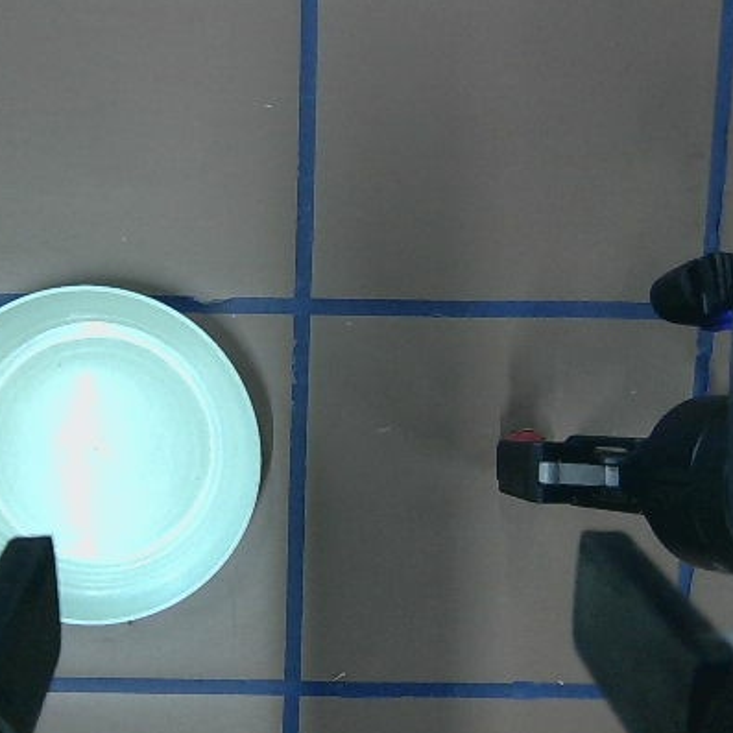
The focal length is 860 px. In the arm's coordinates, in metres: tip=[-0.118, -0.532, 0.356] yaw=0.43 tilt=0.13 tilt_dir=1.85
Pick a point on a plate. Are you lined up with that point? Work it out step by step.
Plate: pixel (87, 420)
Where the gripper would land: (275, 360)
Offset right in the picture ≈ -0.113 m
Offset up in the picture ≈ -0.033 m
Picture right, in the arm's axes = (cos(yaw), sin(yaw)) = (cos(0.43), sin(0.43)) = (0.909, 0.417)
Picture up, in the arm's axes = (-sin(yaw), cos(yaw)) = (-0.417, 0.909)
Move = offset right × picture right + offset up × picture up = -0.113 × (0.909, 0.417) + (-0.033) × (-0.417, 0.909) = (-0.089, -0.077) m
Goal = tip + move = (-0.118, -0.532) + (-0.089, -0.077) = (-0.207, -0.609) m
Distance to move = √((-0.089)² + (-0.077)²) = 0.118 m
Lined up (within 0.02 m)? 0.118 ≥ 0.02, so no
